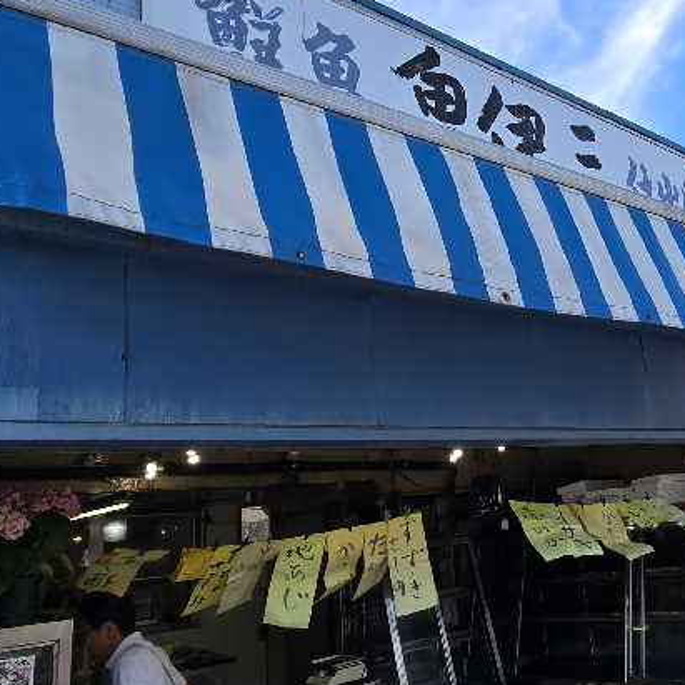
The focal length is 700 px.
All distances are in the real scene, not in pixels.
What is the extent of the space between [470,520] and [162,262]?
6515 mm

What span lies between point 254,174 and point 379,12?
9.58 ft

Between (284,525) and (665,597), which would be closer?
(665,597)

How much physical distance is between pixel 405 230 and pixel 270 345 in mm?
949

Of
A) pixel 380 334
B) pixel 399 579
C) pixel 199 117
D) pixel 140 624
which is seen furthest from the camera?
pixel 140 624

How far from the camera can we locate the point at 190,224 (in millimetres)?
2897

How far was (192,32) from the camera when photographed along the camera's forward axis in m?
4.57

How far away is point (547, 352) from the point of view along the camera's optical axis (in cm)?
484

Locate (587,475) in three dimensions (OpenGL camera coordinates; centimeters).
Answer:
(334, -181, -913)

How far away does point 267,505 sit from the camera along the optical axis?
30.1 feet

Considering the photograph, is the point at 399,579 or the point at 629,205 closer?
the point at 629,205

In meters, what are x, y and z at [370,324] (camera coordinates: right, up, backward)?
(0.19, 0.11, -4.14)

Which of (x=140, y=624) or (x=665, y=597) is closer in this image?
(x=665, y=597)

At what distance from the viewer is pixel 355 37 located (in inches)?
205

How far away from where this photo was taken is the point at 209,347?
11.9 ft

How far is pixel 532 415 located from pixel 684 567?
360 centimetres

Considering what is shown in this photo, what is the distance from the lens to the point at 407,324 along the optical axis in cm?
428

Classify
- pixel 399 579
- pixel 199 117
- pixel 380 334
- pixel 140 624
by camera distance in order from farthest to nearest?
pixel 140 624, pixel 399 579, pixel 380 334, pixel 199 117

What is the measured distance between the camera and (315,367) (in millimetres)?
3892

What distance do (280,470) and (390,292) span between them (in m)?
5.09

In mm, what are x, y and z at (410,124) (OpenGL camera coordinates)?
(394, 1220, -3882)

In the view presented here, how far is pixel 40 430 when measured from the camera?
3227mm

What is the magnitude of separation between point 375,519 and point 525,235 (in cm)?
558
